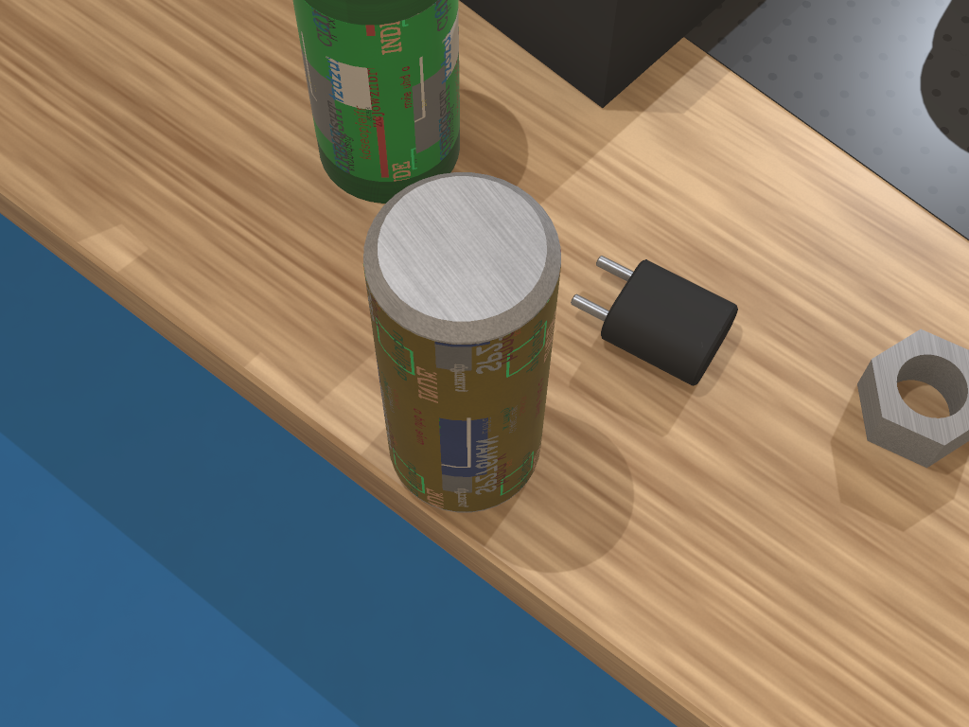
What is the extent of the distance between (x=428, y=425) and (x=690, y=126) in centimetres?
20.3

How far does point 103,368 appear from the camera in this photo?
4.154 feet

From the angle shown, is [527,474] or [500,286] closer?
[500,286]

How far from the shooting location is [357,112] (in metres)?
0.480

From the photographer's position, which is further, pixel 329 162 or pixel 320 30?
pixel 329 162

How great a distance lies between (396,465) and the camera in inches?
18.35

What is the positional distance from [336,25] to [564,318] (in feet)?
0.450

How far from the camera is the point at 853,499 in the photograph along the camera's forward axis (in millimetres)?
478

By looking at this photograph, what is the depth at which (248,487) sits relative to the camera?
1.215m

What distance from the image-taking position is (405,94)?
1.551 feet

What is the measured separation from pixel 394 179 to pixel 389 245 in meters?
0.155

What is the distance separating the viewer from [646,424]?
1.607 ft

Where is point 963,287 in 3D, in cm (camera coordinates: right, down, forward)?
(17.9, -2.8, 51.6)

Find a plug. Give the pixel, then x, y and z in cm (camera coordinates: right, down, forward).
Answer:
[663, 319], at (6.3, -1.5, 48.6)

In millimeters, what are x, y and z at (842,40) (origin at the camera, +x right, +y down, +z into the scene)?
(147, -133, 567)

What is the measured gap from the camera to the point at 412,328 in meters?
0.359

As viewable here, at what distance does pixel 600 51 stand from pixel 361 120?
101 millimetres

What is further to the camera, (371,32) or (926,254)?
(926,254)
